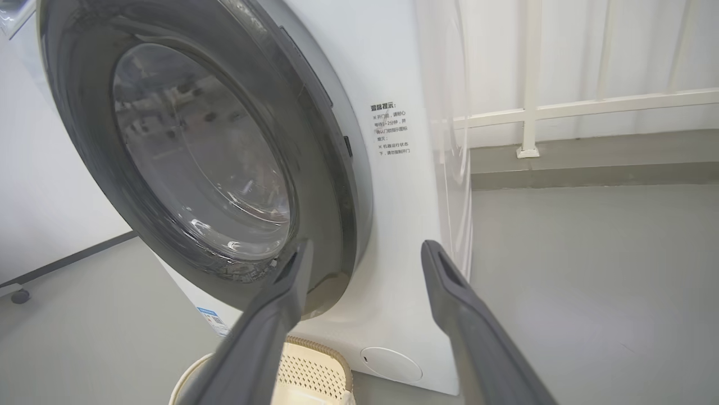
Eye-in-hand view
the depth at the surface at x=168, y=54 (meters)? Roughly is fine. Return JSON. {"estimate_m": 0.26}
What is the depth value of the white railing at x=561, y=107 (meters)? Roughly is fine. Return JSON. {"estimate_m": 0.82}
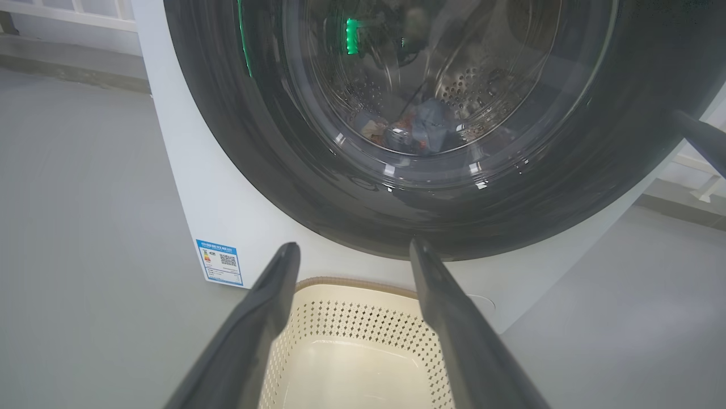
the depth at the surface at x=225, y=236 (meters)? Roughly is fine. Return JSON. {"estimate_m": 0.41}
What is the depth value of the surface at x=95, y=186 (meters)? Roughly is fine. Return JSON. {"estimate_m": 0.63}
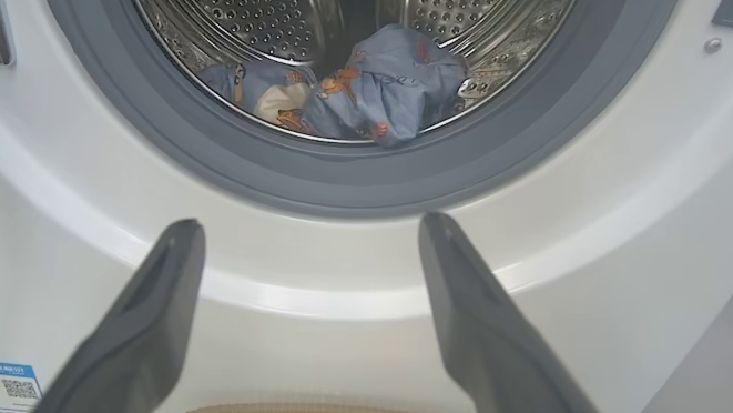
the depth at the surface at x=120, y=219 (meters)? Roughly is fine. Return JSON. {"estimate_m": 0.33}
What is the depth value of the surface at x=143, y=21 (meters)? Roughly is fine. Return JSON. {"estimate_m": 0.30}
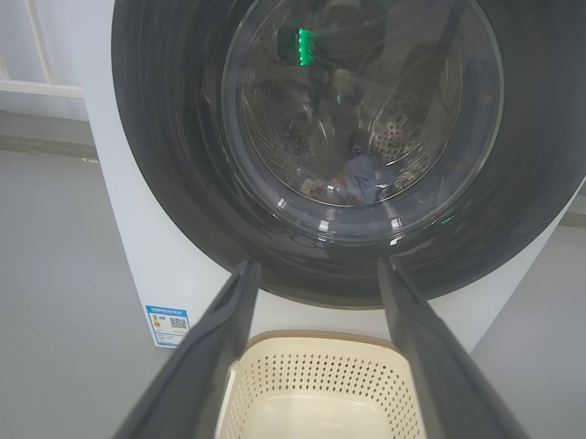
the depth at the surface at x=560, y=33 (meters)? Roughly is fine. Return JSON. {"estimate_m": 0.21}
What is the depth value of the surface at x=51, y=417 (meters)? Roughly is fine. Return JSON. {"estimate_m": 0.47}
